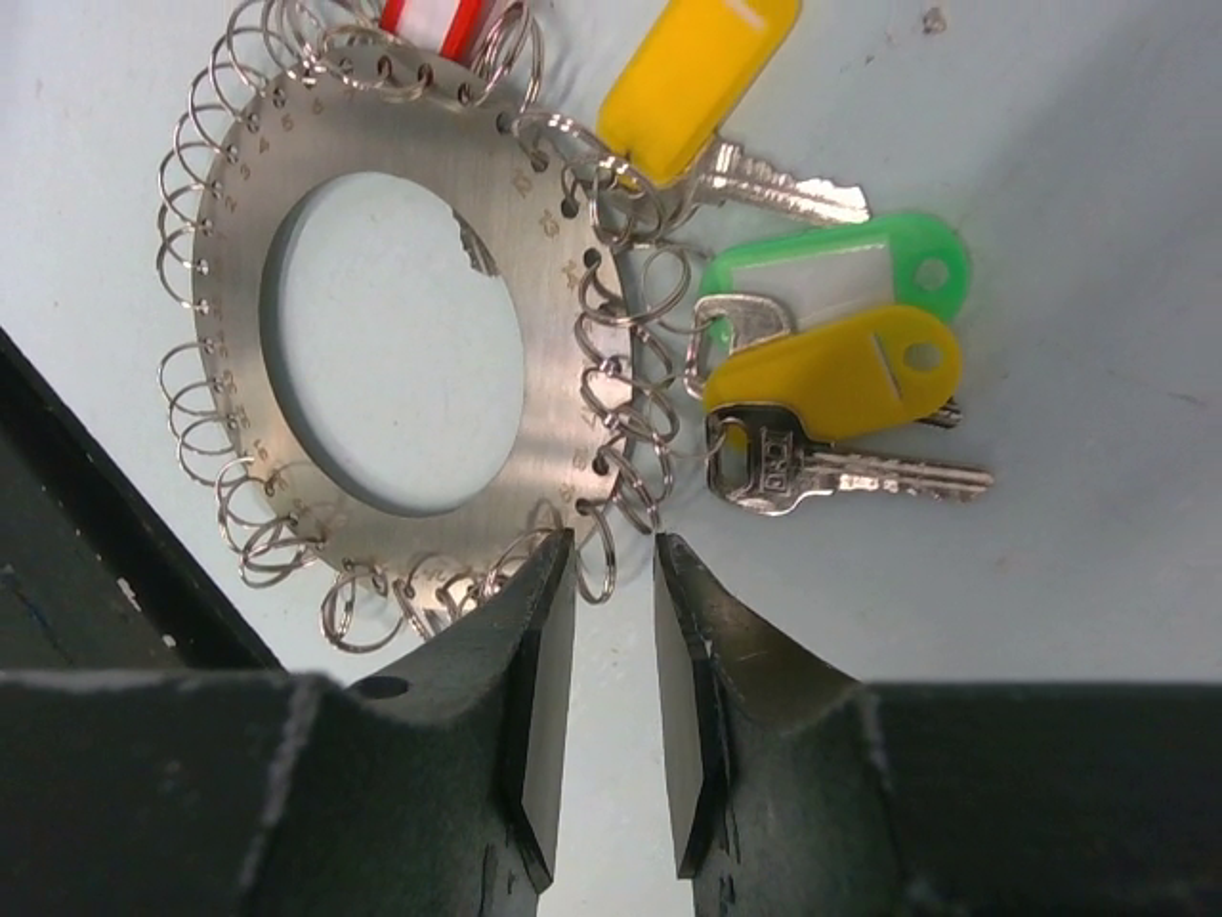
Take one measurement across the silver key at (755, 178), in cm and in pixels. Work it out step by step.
Real size: about 3.3 cm
Edge pixels: (694, 167), (865, 198)
Size in the image = sqrt((865 - 694)^2 + (198 - 167)^2) = 174 px
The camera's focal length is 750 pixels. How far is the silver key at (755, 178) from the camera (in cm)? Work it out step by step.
Depth = focal length * real size / size in the image = 750 * 3.3 / 174 = 14.2 cm
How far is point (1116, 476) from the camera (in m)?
0.126
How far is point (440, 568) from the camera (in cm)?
20.3
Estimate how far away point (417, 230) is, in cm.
18.1
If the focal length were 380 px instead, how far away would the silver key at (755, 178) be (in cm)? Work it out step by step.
Depth = focal length * real size / size in the image = 380 * 3.3 / 174 = 7.2 cm
